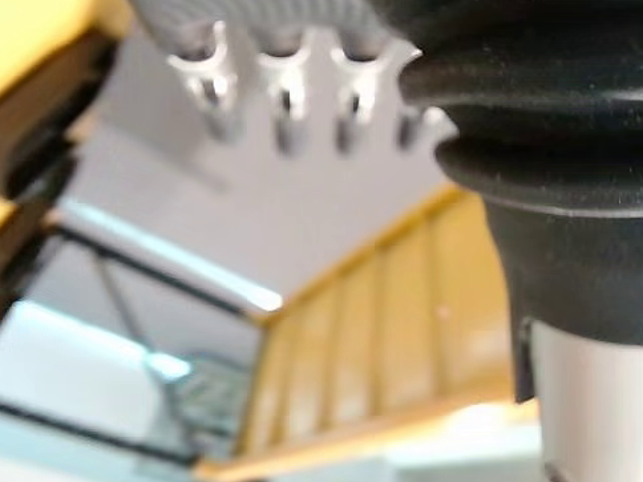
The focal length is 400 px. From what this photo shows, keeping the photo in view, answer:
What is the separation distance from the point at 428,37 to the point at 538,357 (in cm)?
6.0

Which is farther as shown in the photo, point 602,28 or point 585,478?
point 585,478

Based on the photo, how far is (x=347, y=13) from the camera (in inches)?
3.66

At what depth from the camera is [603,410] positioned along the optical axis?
0.07 m

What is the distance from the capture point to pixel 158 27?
0.09 metres

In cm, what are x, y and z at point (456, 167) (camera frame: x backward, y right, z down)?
(-6.7, 2.2, -1.2)

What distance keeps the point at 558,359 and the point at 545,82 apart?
1.90 inches

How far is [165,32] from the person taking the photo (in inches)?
3.69

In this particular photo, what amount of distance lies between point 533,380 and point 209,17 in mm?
101

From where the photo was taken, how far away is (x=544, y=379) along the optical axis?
0.07m

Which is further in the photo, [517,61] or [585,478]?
[585,478]

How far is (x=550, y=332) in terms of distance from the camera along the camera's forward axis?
0.239ft

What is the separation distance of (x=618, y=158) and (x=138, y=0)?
0.303 ft

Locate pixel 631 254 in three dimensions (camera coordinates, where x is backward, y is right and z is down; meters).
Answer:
(-0.057, 0.043, 0.002)

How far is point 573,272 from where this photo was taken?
6.4 cm

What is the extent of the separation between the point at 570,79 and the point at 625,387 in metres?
0.05

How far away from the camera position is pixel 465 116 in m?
0.06

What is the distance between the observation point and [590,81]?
47 mm

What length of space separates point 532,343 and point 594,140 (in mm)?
40

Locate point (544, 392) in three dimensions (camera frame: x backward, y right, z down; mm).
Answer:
(-76, 41, 28)
